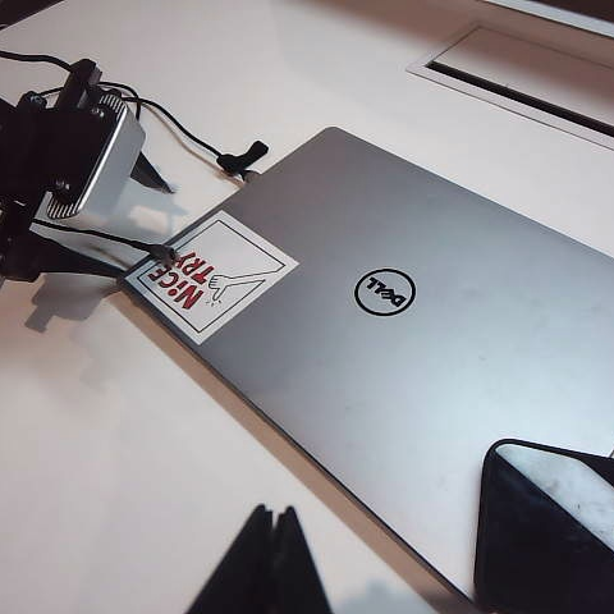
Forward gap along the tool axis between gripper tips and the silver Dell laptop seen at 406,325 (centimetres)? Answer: About 24.5cm along the axis.
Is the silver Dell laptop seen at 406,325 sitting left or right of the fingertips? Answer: My answer: right.
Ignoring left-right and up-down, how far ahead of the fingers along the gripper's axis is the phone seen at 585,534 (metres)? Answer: The phone seen at 585,534: 0.117m.
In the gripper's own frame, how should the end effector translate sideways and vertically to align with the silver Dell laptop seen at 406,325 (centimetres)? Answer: It's 5.0cm to the right and 12.1cm down in the gripper's frame.
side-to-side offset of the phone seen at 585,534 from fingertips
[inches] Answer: Looks like 4.9in to the right.
